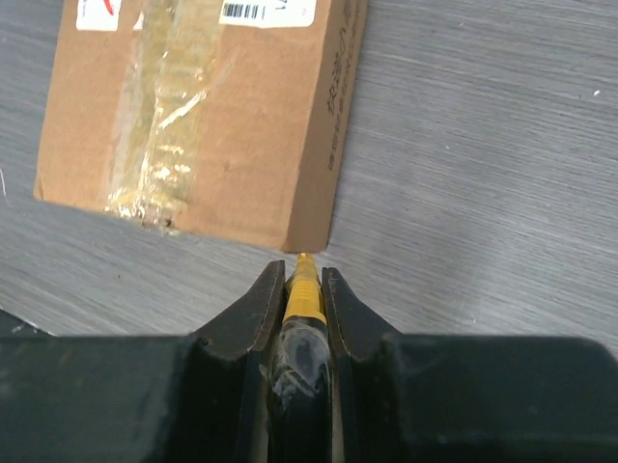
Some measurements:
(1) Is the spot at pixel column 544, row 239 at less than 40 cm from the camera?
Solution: Yes
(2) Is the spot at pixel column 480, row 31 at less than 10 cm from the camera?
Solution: No
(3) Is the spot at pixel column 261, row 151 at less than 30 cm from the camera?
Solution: Yes
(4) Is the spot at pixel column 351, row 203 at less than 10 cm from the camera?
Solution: No
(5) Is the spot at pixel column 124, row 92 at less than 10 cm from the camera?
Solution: No
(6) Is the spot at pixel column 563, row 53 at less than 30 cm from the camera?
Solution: Yes
